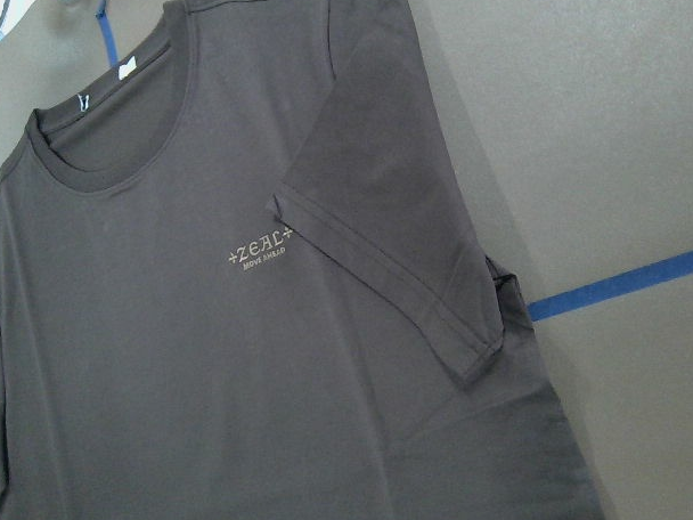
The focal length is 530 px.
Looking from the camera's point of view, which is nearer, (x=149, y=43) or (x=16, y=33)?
(x=149, y=43)

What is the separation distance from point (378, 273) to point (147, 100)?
24.2cm

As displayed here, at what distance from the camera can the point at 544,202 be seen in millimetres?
279

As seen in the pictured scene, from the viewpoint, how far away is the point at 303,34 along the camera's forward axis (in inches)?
13.89

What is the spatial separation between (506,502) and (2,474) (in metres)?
0.427

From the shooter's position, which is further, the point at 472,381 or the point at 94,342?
the point at 94,342

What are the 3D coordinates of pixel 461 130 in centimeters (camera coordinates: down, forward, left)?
(-7.5, 30.2, -6.6)

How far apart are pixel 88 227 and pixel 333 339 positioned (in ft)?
0.797

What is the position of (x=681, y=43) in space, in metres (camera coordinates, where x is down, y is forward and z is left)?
(-0.106, 0.254, -0.163)

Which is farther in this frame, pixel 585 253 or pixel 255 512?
pixel 255 512

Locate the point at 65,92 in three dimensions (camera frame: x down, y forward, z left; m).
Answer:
(-0.145, 0.458, 0.244)

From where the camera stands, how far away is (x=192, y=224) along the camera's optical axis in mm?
385

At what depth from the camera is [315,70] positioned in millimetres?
347

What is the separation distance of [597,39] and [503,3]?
0.057 metres

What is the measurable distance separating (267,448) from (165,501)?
9.9 cm

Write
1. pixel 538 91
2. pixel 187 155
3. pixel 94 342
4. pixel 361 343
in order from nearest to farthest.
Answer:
pixel 538 91, pixel 361 343, pixel 187 155, pixel 94 342

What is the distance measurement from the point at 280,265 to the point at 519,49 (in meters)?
0.192

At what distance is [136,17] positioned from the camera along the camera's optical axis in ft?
1.394

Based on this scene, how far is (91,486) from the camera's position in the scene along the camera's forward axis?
1.352ft

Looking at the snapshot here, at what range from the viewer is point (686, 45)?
25.3cm

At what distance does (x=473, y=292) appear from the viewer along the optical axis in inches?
10.93

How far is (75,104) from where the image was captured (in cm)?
45.0

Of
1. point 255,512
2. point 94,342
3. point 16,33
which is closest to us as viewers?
point 255,512
